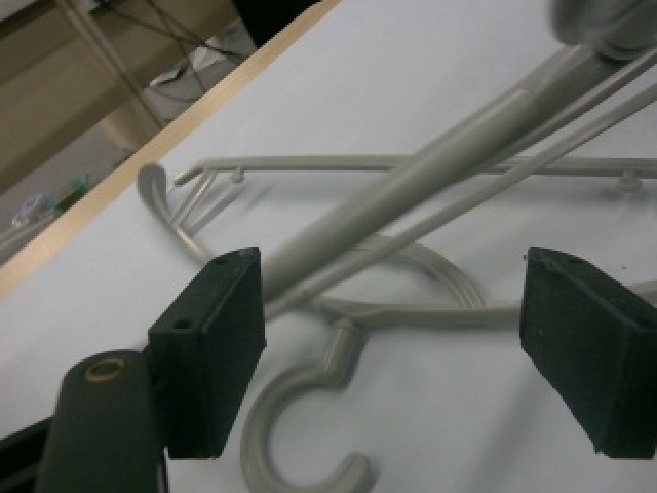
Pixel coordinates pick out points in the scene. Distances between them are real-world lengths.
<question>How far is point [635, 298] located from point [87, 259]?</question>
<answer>About 0.36 meters.</answer>
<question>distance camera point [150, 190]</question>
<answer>About 0.36 meters.</answer>
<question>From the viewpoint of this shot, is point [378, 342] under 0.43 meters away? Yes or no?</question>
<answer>Yes.</answer>
